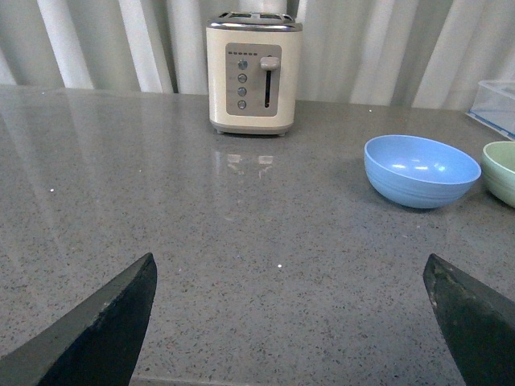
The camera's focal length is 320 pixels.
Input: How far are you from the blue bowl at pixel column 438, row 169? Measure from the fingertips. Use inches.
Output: About 16.5 in from the blue bowl at pixel column 438, row 169.
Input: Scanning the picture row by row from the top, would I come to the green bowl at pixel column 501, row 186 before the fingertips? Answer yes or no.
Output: Yes.
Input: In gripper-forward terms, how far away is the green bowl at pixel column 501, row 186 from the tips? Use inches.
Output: 10.7 in from the fingertips.
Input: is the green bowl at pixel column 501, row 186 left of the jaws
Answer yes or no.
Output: No
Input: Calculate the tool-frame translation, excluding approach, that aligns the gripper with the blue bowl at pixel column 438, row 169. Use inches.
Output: The alignment correction needed for the blue bowl at pixel column 438, row 169 in gripper coordinates is 9.5 in to the right and 4.6 in down.
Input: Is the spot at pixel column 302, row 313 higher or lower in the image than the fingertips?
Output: In the image, the spot at pixel column 302, row 313 appears lower than the fingertips.
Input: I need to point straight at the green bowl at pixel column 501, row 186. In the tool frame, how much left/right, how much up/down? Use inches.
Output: To center the green bowl at pixel column 501, row 186 on the tool axis, the gripper moves 11.7 in to the right and 4.6 in down.
